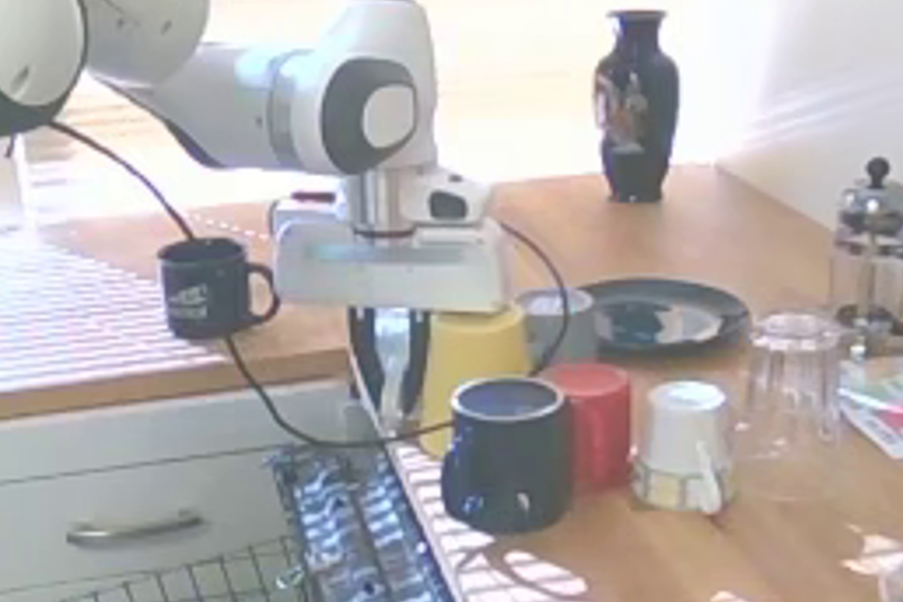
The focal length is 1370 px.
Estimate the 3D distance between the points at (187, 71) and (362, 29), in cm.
13.5
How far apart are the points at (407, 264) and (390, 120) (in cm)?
14.9
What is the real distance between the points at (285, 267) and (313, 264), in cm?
2.6
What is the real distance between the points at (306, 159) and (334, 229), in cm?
13.8
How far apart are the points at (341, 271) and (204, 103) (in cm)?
19.6
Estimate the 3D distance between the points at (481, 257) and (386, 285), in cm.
8.8
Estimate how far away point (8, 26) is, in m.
0.621
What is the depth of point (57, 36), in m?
0.641
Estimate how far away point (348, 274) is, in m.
1.150
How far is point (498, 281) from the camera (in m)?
1.113
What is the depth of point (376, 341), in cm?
117.3
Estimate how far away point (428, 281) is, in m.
1.131
